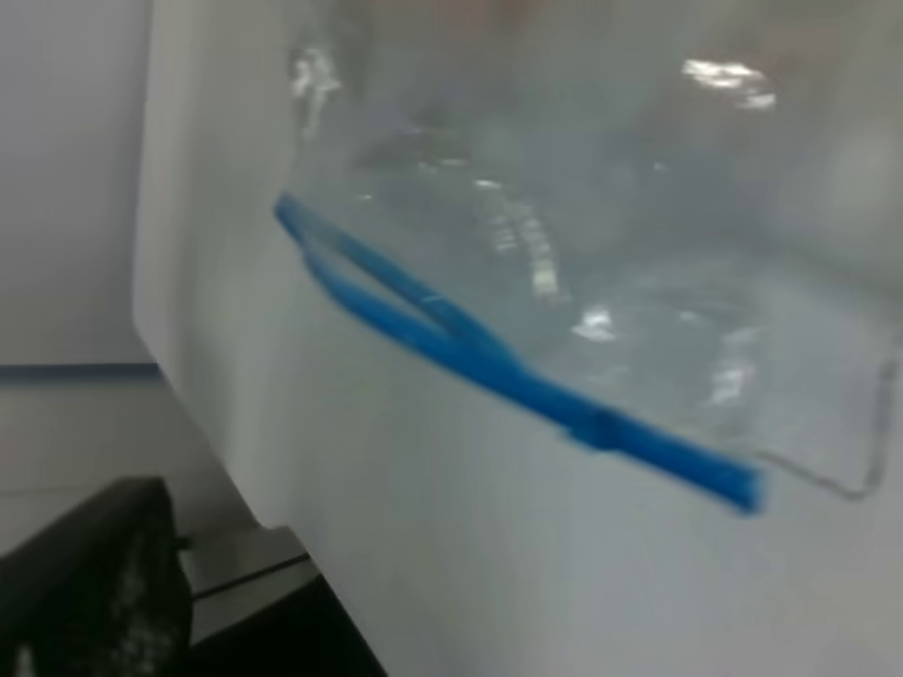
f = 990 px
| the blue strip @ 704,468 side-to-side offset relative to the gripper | Right 1.9 inches |
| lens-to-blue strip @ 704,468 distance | 10.6 inches |
